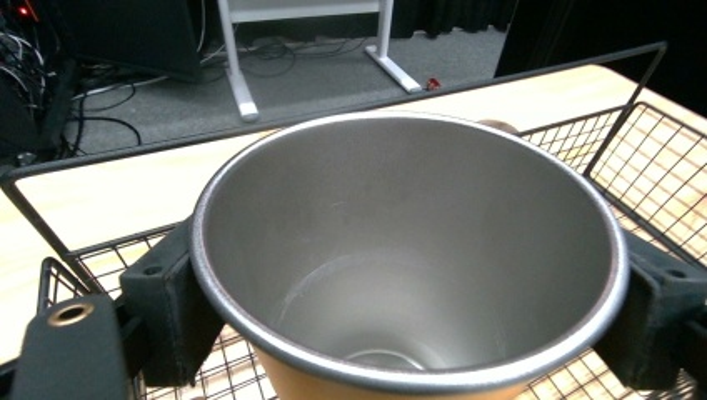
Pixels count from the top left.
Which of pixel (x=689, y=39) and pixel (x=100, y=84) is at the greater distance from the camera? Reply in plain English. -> Pixel (x=100, y=84), by depth.
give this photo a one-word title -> emptiness
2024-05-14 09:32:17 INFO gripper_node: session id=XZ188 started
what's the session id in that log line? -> the session id is XZ188.
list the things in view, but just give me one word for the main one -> cup
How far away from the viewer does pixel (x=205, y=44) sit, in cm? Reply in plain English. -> Depth: 178.6 cm.
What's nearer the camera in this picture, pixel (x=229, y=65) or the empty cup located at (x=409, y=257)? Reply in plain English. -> The empty cup located at (x=409, y=257) is nearer.
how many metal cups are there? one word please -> one
